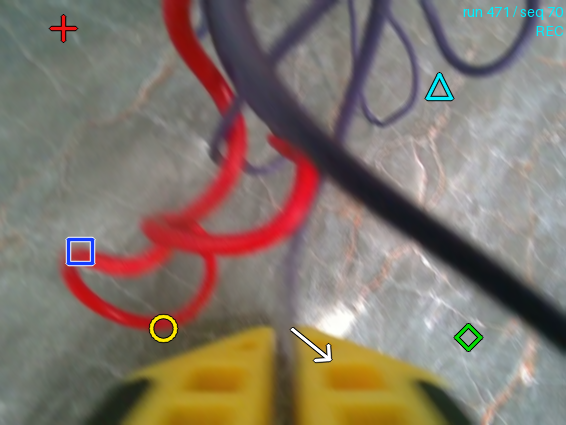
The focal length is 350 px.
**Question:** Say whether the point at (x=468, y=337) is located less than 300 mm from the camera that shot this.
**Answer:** Yep.

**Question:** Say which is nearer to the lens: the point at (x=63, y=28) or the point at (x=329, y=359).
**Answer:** The point at (x=329, y=359).

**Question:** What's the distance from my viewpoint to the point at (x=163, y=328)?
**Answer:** 90 mm.

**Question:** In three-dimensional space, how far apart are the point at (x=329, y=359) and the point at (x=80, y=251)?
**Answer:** 65 mm.

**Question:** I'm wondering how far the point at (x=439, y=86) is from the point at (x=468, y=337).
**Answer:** 94 mm.

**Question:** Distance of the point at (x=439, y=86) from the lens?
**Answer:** 133 mm.

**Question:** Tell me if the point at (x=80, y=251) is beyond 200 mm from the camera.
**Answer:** Nope.

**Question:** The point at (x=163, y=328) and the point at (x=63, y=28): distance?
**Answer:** 84 mm.

